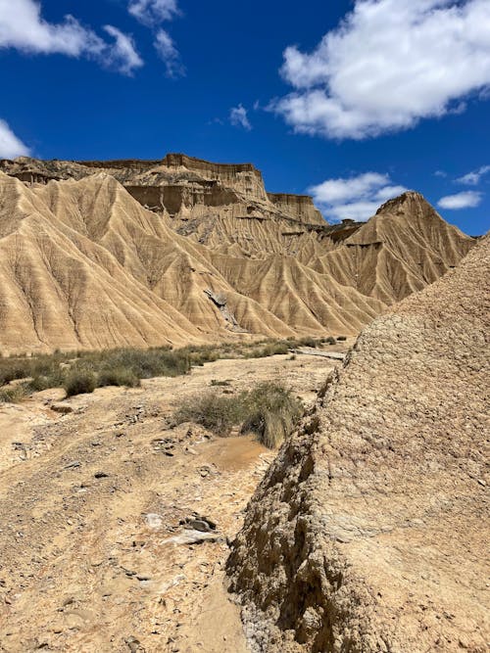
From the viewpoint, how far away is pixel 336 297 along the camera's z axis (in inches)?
2707

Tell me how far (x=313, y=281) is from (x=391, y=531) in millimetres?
66292

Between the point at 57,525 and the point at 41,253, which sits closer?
the point at 57,525

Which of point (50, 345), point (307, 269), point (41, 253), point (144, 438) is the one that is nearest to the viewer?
point (144, 438)

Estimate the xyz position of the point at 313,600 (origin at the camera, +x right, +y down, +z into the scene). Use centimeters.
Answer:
(40, 163, 257)

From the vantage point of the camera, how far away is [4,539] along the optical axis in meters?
5.14

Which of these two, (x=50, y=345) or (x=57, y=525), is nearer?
(x=57, y=525)

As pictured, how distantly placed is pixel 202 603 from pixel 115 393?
1123 centimetres

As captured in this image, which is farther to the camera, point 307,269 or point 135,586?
point 307,269

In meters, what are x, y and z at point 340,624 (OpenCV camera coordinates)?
(0.50, 1.56, 2.27)

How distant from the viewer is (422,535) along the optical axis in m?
2.73

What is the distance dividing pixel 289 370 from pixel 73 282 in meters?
27.2

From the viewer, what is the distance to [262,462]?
22.2 ft

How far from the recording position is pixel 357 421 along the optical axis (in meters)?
3.49

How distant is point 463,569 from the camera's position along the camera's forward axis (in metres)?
2.45

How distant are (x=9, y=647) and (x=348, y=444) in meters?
3.18

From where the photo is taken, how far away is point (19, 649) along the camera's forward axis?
3447mm

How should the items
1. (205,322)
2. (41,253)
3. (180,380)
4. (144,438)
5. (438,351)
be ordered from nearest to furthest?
(438,351), (144,438), (180,380), (41,253), (205,322)

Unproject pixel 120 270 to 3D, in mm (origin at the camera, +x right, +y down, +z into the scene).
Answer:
(-13163, -5885, 45562)

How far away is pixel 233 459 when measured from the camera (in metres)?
7.02

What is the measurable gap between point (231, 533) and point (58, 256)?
39.2m

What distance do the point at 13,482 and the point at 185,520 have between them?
11.6 feet

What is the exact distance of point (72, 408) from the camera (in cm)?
1206
